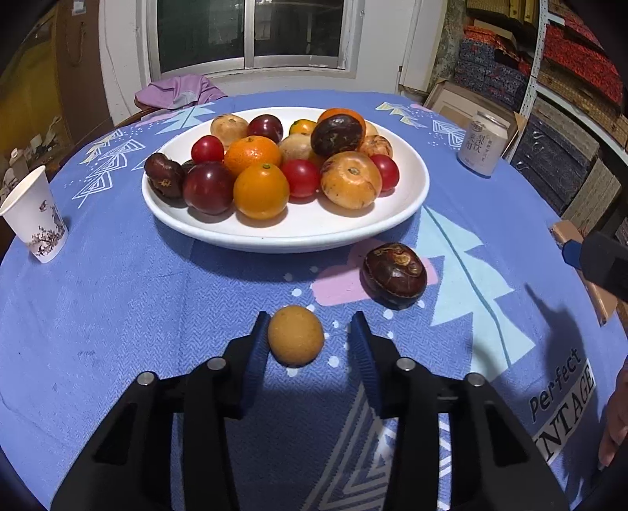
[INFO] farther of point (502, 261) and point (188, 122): Point (188, 122).
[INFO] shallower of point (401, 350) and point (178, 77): Point (401, 350).
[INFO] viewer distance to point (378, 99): 46.7 cm.
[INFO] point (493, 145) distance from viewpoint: 23.8 cm.
